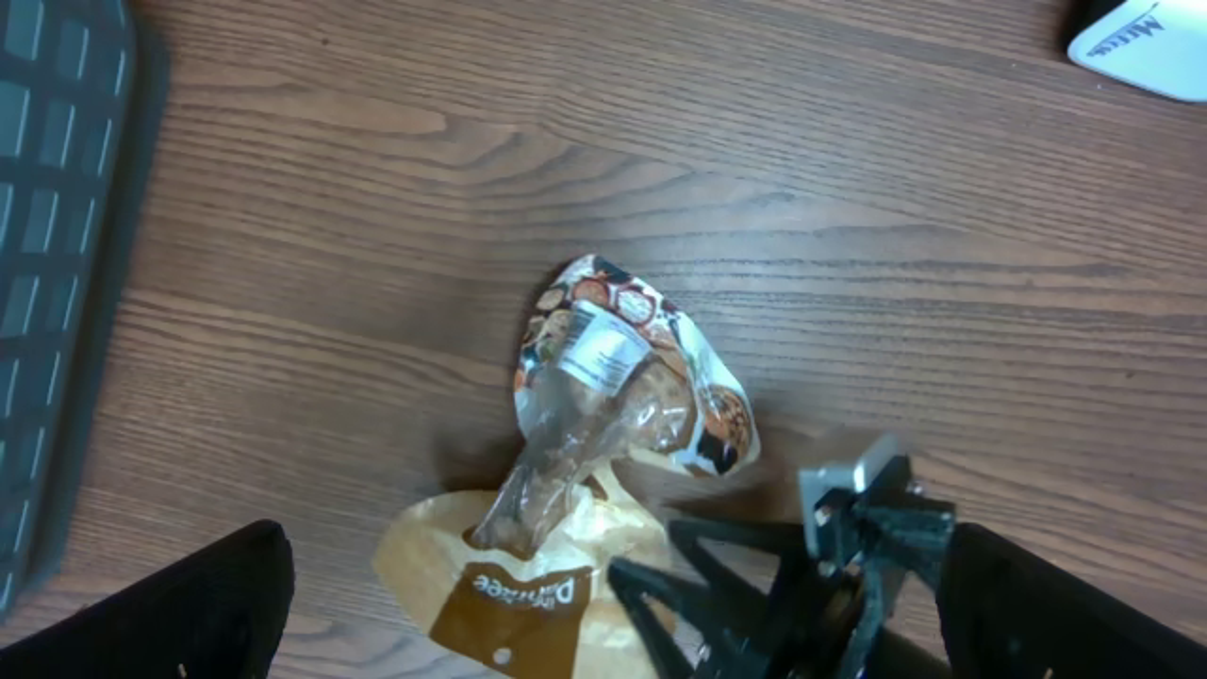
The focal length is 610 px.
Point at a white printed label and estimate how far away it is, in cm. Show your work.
Pixel: (606, 347)
Endpoints: (567, 330), (632, 369)
Apparent span = sqrt((632 - 567)^2 + (369 - 330)^2) = 76 px
Real span: about 3.6 cm
Depth = focal length * real span / apparent span = 610 * 3.6 / 76 = 28.9 cm
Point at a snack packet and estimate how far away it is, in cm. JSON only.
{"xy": [493, 559], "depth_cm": 28.5}
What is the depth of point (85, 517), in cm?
33.6
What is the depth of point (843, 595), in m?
0.22
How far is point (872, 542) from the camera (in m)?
0.21
